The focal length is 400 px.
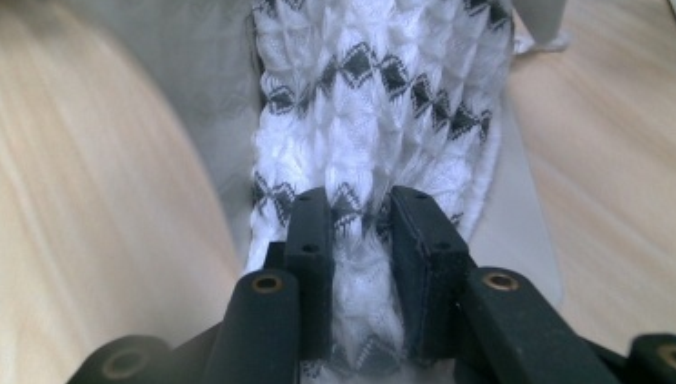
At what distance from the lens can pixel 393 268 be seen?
0.092 metres

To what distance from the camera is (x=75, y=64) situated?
17.6cm

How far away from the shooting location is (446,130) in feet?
0.345

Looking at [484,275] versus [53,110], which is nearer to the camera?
[484,275]

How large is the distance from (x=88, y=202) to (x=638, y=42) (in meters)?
0.210

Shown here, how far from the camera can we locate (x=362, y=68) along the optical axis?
0.310ft

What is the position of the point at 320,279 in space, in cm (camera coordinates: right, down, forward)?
(-0.3, 1.6, 7.3)

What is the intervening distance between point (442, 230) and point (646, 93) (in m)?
0.111

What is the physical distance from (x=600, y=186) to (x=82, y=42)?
0.221m

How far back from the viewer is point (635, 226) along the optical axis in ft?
0.379

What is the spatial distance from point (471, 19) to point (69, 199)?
0.143m

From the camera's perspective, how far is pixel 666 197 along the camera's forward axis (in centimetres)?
11.9

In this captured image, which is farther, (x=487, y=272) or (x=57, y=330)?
(x=57, y=330)

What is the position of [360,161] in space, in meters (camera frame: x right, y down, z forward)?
(0.005, -0.007, 0.093)

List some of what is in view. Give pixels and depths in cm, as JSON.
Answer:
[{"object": "patterned cloth", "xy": [377, 97], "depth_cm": 9.3}]

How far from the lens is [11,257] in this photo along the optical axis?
0.130 meters

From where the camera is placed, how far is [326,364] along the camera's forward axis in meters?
0.086
